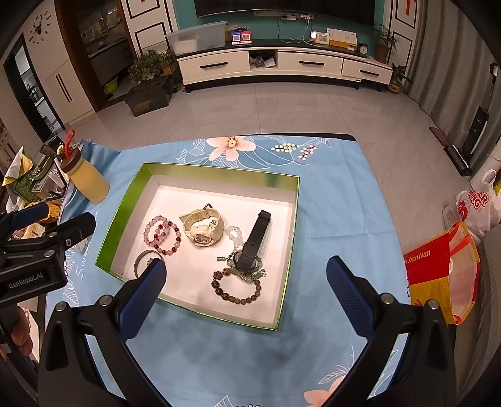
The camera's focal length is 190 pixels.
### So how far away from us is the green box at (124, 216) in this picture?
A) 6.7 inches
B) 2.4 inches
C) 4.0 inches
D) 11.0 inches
D) 11.0 inches

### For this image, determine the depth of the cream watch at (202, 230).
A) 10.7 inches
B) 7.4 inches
A) 10.7 inches

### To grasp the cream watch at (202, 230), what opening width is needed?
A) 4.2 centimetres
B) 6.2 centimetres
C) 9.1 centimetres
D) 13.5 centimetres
B) 6.2 centimetres

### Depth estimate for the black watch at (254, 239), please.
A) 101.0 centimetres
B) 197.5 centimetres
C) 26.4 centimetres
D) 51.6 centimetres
C) 26.4 centimetres

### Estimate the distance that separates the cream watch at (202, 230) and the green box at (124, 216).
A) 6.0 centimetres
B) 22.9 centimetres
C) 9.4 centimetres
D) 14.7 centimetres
D) 14.7 centimetres

